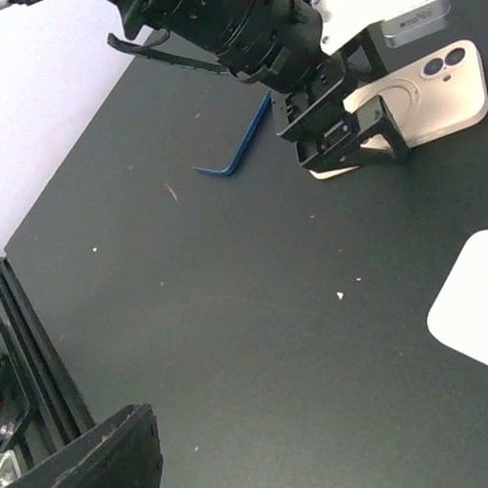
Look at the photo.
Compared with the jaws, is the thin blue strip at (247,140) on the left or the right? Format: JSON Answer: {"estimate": "left"}
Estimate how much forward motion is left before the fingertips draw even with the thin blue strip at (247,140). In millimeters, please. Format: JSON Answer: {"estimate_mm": 426}
